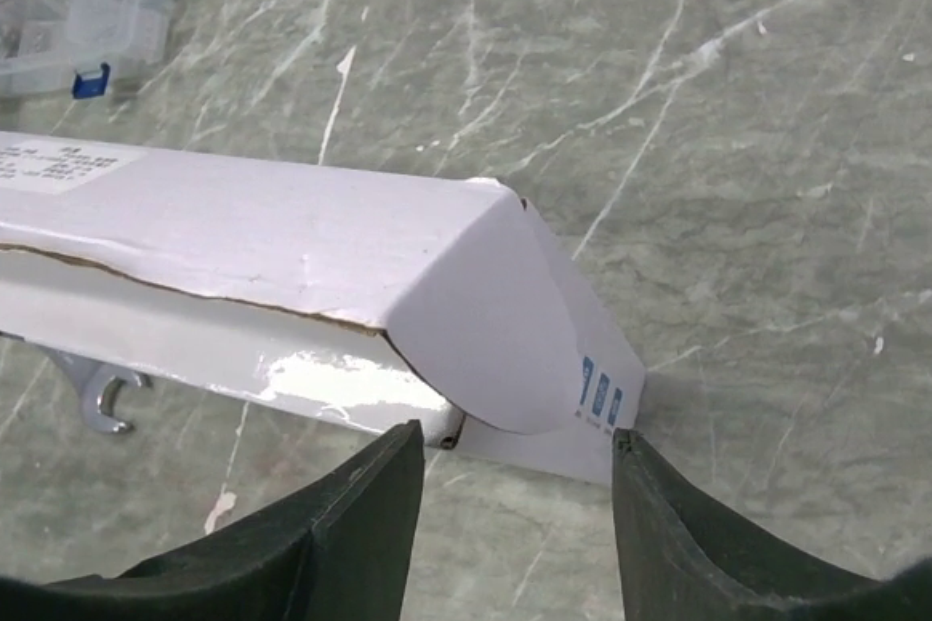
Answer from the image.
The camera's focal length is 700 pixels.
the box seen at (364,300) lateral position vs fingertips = Left 2.5 centimetres.
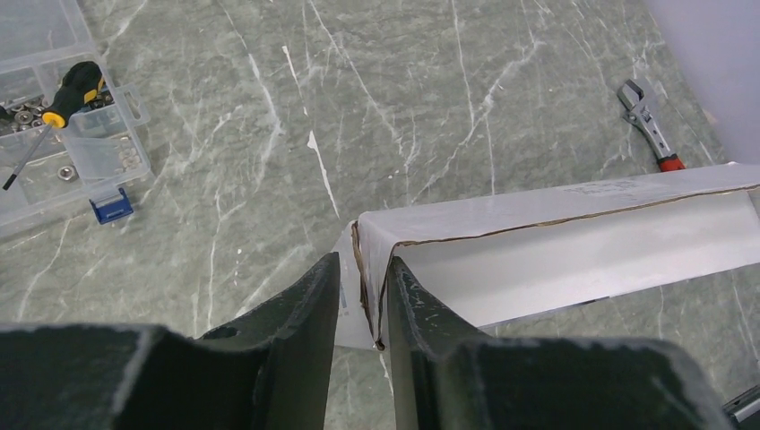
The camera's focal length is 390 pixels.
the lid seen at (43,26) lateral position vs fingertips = Left 31.5 centimetres.
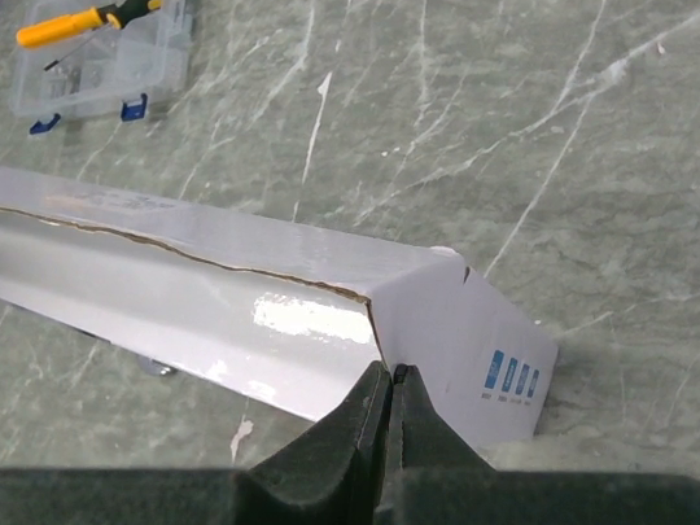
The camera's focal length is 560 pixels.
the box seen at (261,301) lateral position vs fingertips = Left 4.8 centimetres.
